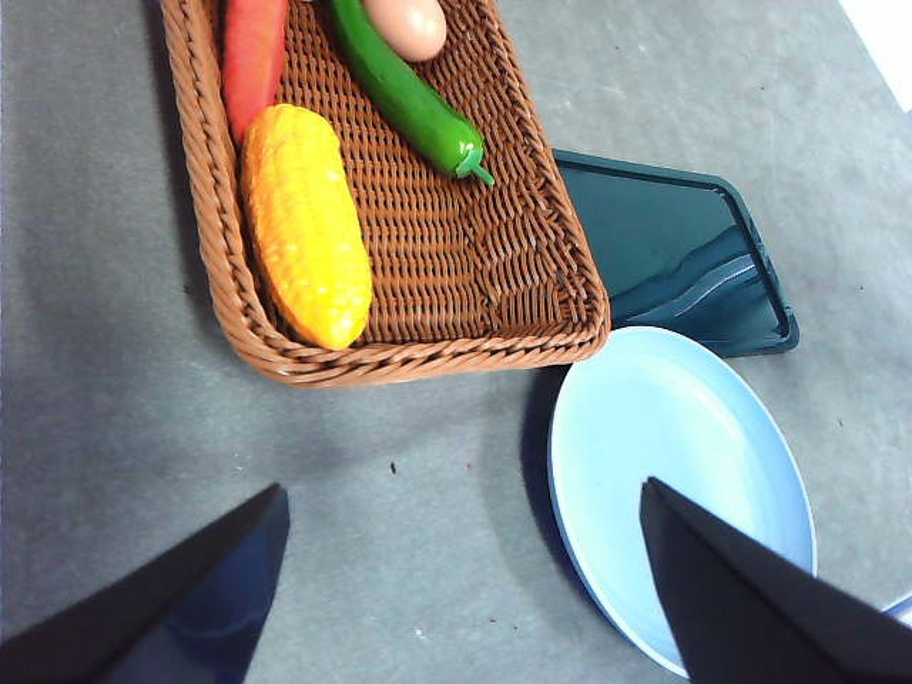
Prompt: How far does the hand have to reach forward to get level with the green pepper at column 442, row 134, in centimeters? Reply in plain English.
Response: Along the tool axis, the green pepper sits beyond the tool tip by 28.0 cm.

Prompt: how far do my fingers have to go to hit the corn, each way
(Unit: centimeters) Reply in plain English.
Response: Getting the fingertips onto the corn requires moving 6.8 cm to the left, 2.8 cm up and 16.0 cm forward.

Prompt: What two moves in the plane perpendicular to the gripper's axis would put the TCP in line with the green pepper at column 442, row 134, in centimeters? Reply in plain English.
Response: The alignment correction needed for the green pepper at column 442, row 134 in the end effector's frame is 1.5 cm to the left and 5.3 cm up.

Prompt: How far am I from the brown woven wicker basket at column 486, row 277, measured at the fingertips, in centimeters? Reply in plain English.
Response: The straight-line distance between the gripper tips and the brown woven wicker basket is 26.3 cm.

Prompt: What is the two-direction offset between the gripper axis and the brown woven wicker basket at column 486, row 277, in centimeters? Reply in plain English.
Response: The alignment correction needed for the brown woven wicker basket at column 486, row 277 in the tool frame is 1.0 cm to the right and 2.5 cm down.

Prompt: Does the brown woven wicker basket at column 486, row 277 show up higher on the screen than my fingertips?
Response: Yes.

